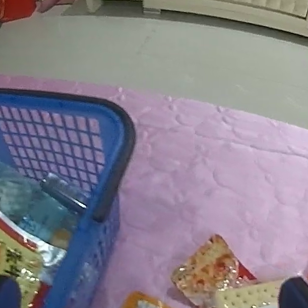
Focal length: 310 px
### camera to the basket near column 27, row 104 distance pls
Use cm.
Maybe 22.4 cm.

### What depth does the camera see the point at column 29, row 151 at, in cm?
Estimated at 26.0 cm.

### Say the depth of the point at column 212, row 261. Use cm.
Close to 23.8 cm.

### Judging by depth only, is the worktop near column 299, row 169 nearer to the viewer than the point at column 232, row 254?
No.

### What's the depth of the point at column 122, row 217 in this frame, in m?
0.280 m, roughly.

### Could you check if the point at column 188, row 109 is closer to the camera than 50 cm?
Yes.

